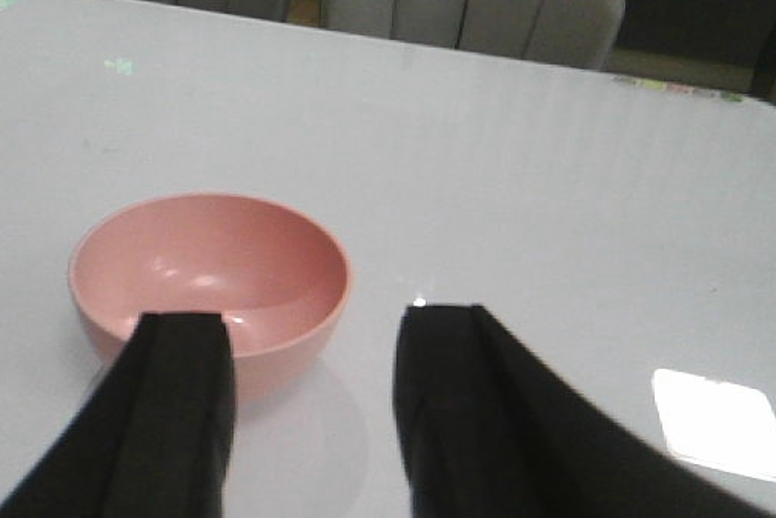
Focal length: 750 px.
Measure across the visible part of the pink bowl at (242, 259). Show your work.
Physical span ≈ 12.9 cm
Edge pixels: (75, 249), (335, 323)
Span in the image = √((335 - 75)² + (323 - 249)²) = 270 px
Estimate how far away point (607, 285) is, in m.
0.489
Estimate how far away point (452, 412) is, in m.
0.093
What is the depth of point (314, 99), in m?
0.721
